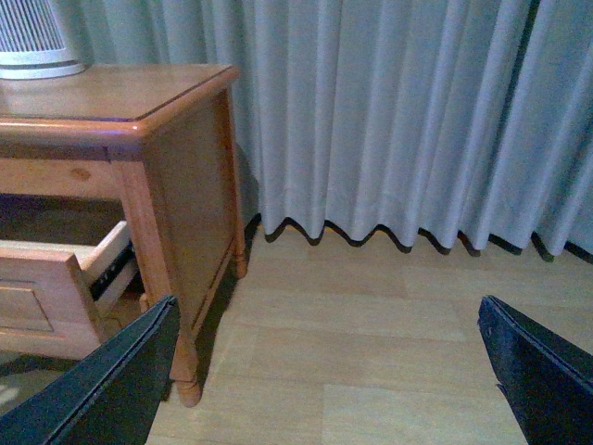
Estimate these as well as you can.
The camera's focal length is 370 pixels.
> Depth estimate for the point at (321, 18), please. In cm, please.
About 76.4 cm
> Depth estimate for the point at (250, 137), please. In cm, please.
About 94.3 cm
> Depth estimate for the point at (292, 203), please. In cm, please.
About 104.0 cm
